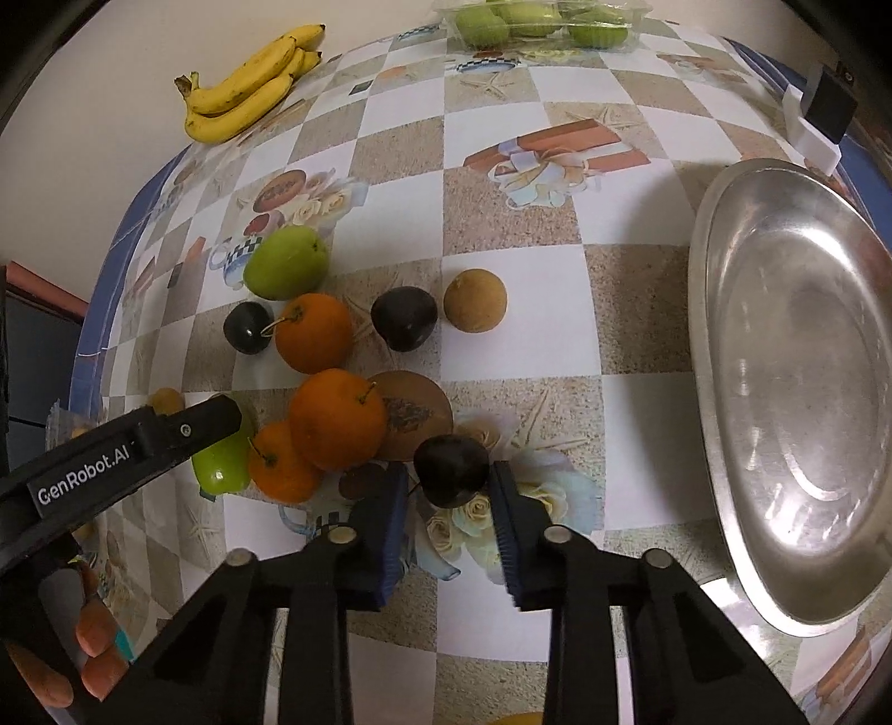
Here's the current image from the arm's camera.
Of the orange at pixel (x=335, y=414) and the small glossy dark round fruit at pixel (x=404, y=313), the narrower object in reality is the small glossy dark round fruit.
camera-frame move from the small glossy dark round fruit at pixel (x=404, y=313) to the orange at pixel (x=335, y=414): 2.3 centimeters to the left, 3.8 centimeters down and 1.3 centimeters back
